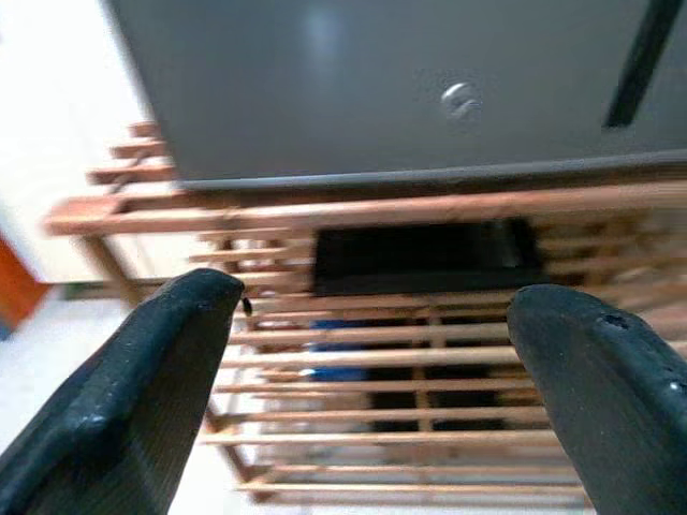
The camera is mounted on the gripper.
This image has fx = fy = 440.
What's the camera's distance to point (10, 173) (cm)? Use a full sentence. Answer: The distance from the camera to point (10, 173) is 86 centimetres.
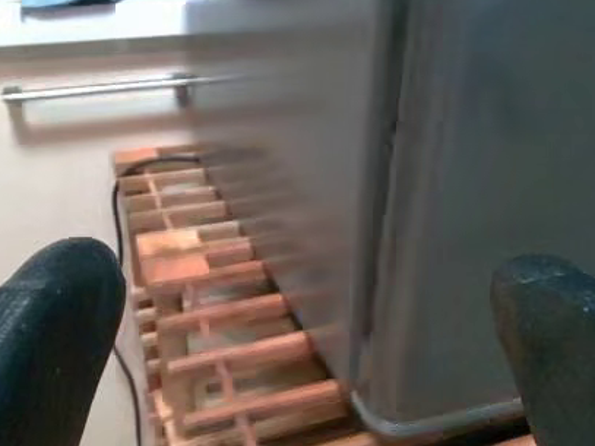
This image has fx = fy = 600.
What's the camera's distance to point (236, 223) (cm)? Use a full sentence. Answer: The distance from the camera to point (236, 223) is 54 centimetres.
